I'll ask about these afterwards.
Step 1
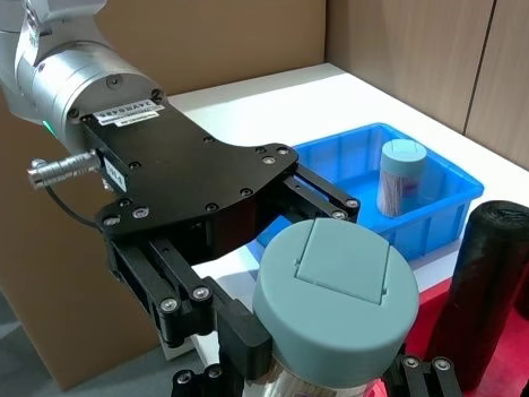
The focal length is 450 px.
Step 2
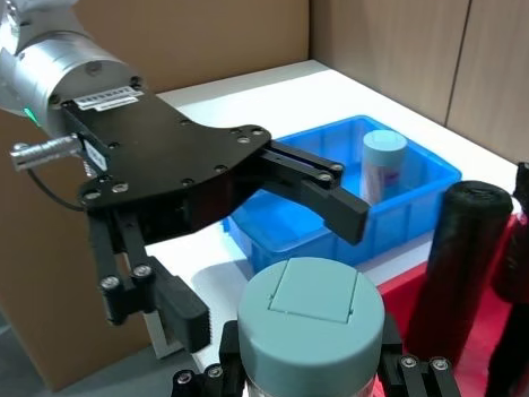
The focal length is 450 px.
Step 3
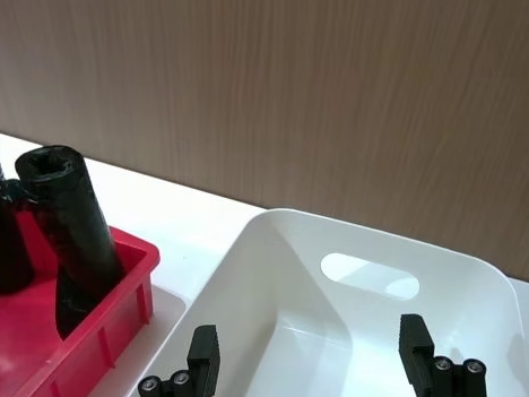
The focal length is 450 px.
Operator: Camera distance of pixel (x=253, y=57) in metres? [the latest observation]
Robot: 0.443 meters
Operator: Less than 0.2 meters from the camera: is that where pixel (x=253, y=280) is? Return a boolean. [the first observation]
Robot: false
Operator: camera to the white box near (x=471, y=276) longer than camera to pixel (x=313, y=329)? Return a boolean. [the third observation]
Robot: false
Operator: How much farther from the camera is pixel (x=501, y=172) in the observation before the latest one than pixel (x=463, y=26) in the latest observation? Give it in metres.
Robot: 0.229 meters
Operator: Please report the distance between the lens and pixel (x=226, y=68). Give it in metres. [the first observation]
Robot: 0.846 meters
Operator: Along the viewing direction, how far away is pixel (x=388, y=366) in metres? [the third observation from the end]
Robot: 0.140 meters
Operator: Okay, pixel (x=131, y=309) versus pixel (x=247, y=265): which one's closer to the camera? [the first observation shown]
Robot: pixel (x=247, y=265)
